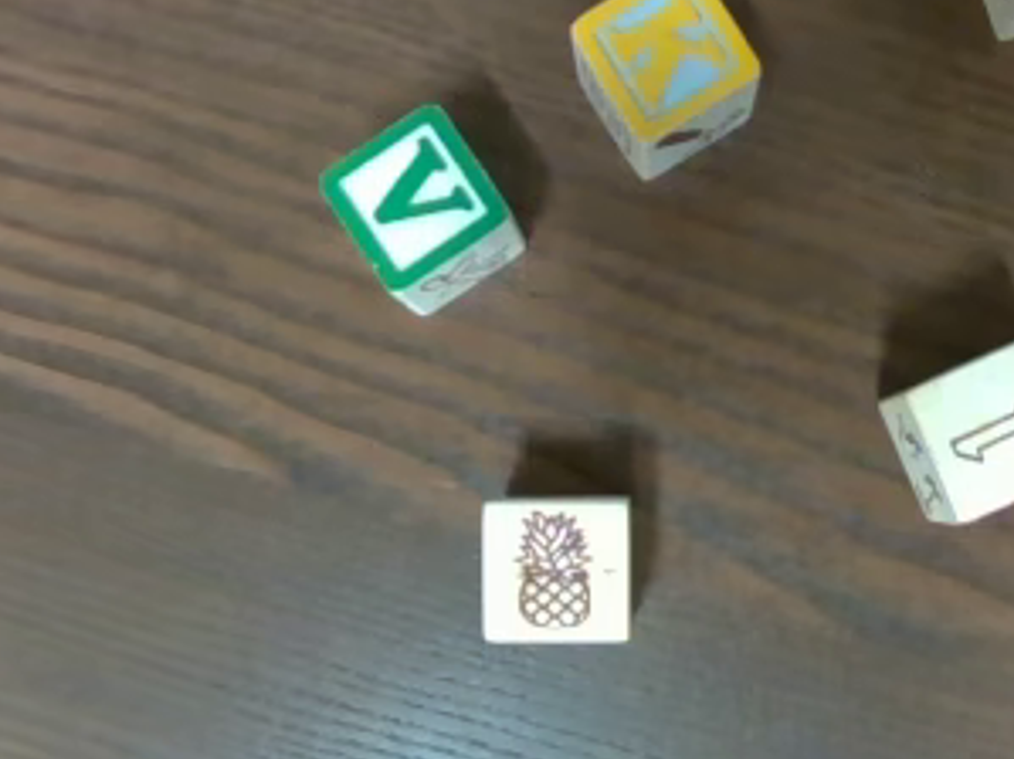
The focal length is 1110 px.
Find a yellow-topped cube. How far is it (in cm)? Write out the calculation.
Pixel: (669, 72)
Edges: (599, 108), (735, 25)
Apparent span = √((735 − 599)² + (108 − 25)²) = 159 px
Real span ≈ 3.3 cm
Distance from the camera = focal length × real span ÷ apparent span = 1110 × 3.3 ÷ 159 = 23.0 cm
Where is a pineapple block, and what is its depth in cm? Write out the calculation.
Pixel: (551, 537)
Edges: (483, 570), (629, 570)
Apparent span = 629 − 483 = 146 px
Real span ≈ 3.0 cm
Distance from the camera = focal length × real span ÷ apparent span = 1110 × 3.0 ÷ 146 = 22.8 cm
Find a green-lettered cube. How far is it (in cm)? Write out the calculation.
Pixel: (415, 198)
Edges: (365, 251), (484, 172)
Apparent span = √((484 − 365)² + (251 − 172)²) = 143 px
Real span ≈ 2.9 cm
Distance from the camera = focal length × real span ÷ apparent span = 1110 × 2.9 ÷ 143 = 22.5 cm
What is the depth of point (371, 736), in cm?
25.9
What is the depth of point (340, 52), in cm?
26.0
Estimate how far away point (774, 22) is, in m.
0.26
